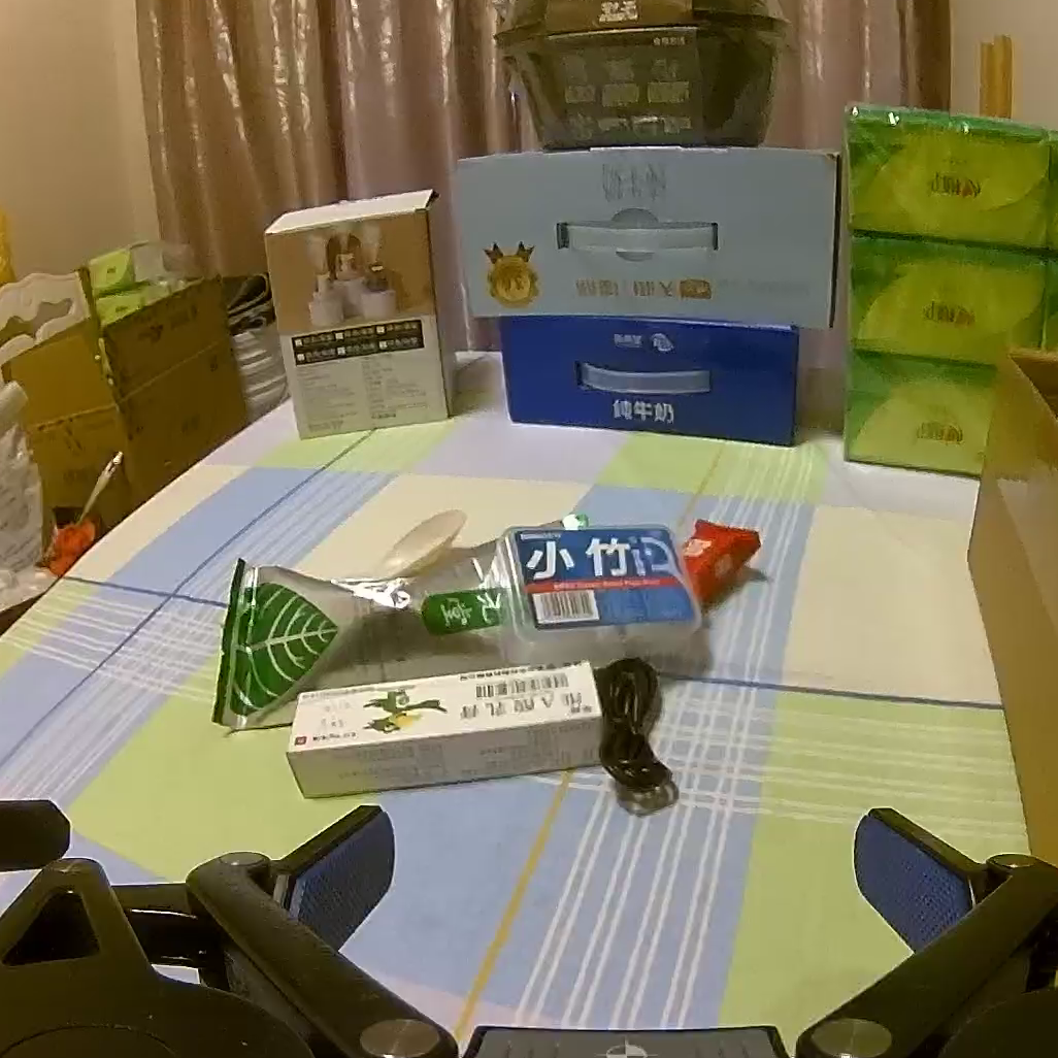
Should a claim that the small white product box near (x=509, y=721) takes up less space than the cardboard box near (x=664, y=232) be corrected? No.
If the gripper is at the image centre, which way, left or right, must it move in the image to get away from the red snack packet near (x=716, y=554)? Left.
A person stands in front of the camera, facing it. Which of their hands, right or left, is farther from the red snack packet near (x=716, y=554)? Right.
If each were laid down on its own shelf, which would need the longer shelf, the small white product box near (x=509, y=721) or the cardboard box near (x=664, y=232)? The cardboard box.
